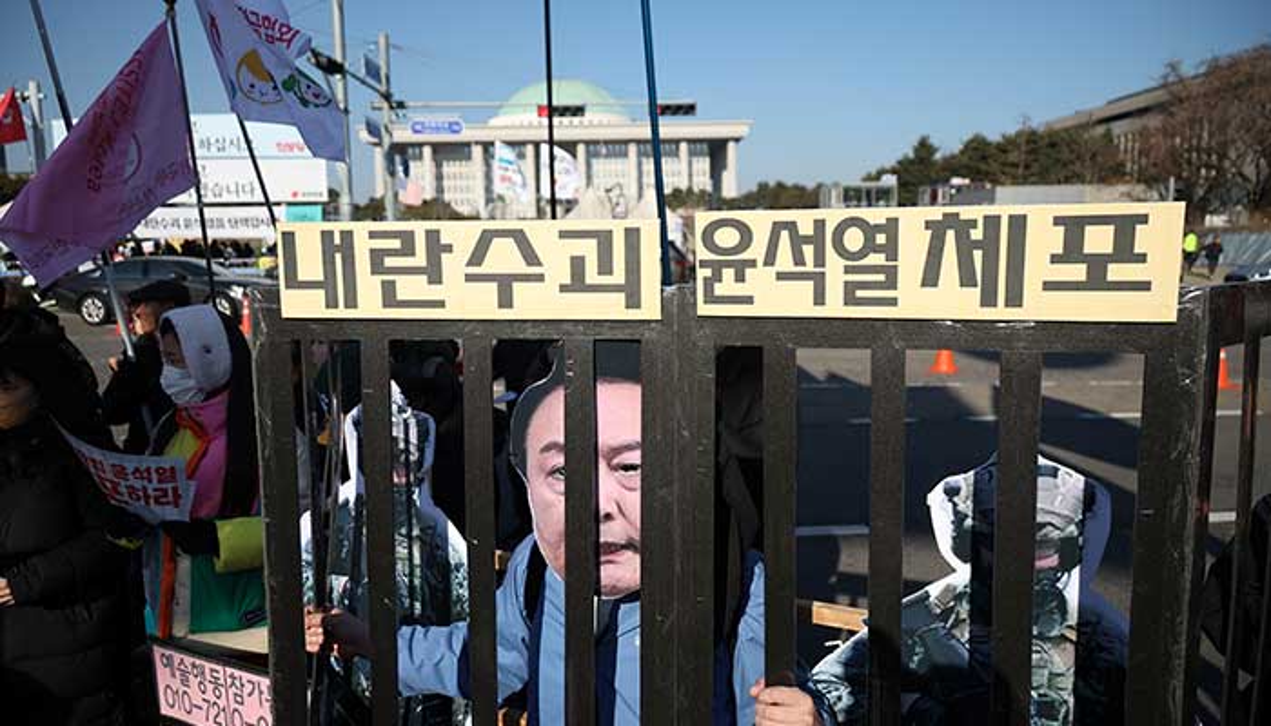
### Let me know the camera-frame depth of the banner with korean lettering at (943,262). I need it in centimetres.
173.4 centimetres

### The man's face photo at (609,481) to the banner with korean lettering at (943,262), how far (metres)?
0.636 metres

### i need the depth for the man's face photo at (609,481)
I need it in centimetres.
203.2 centimetres

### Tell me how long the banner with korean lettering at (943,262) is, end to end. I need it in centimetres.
64.9 centimetres

